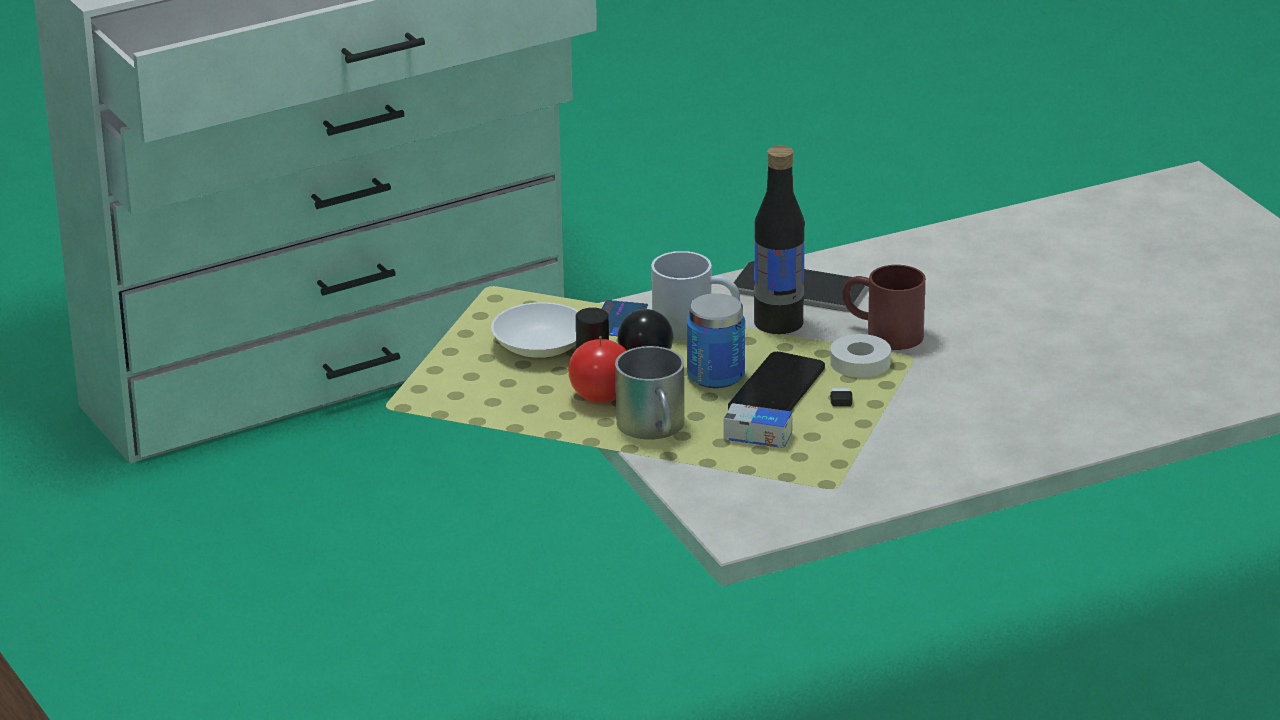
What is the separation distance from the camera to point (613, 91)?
19.918 ft

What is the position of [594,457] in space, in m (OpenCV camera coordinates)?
(-0.067, 0.144, 4.968)

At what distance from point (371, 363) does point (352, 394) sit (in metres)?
0.076

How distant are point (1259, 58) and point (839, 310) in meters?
2.292

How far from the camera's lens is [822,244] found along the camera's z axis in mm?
5546

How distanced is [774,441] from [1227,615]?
1.033 metres

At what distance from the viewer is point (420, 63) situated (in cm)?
474.8

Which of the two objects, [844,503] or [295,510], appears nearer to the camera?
[844,503]

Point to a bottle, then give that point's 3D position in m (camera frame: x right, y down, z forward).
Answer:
(779, 250), at (0.166, -0.130, 4.001)

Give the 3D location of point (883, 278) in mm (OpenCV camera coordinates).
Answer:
(293, -98, 4042)

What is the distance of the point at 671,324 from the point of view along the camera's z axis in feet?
13.256

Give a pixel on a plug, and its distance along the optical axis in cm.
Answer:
[841,397], 390.4 cm

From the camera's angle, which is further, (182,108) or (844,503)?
(182,108)

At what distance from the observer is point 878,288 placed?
399.1 centimetres

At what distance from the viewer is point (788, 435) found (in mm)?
3838

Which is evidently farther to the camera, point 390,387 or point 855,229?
point 855,229

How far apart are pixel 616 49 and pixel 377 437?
143.2 cm

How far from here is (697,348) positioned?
3922 millimetres

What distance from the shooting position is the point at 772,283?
13.203ft
